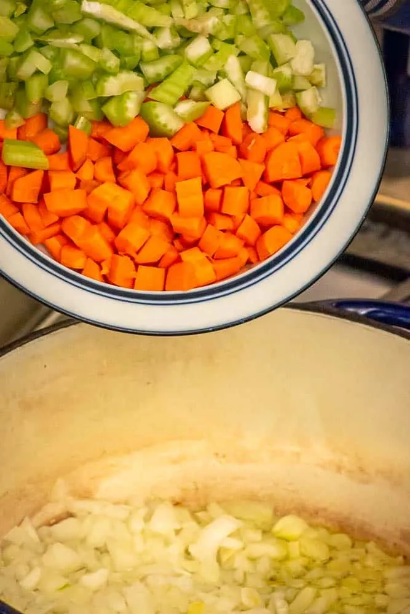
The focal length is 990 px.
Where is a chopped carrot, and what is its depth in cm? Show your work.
Location: (77, 147)
Opposite edges: (74, 126), (77, 170)
Size in pixels = sqrt((77 - 74)^2 + (170 - 126)^2) = 44 px
True size: about 2.1 cm
Distance = focal length * true size / size in pixels = 990 * 2.1 / 44 = 47.2 cm
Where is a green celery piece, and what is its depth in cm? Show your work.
Location: (119, 84)
Opposite edges: (95, 88), (143, 80)
Size in pixels = sqrt((143 - 95)^2 + (88 - 80)^2) = 49 px
True size: about 2.2 cm
Distance = focal length * true size / size in pixels = 990 * 2.2 / 49 = 44.4 cm
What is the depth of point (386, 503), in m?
0.514
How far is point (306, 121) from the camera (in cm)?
47.4
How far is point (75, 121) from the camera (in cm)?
46.5
